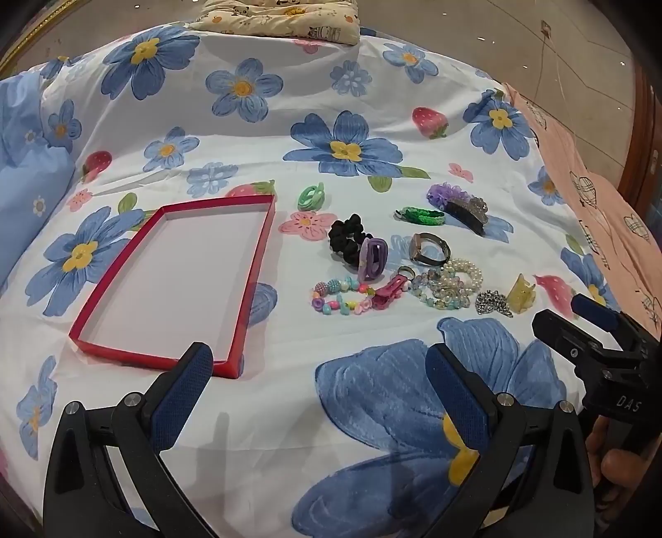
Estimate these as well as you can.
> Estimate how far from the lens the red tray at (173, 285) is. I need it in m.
0.273 metres.
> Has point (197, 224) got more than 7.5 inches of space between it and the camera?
Yes.
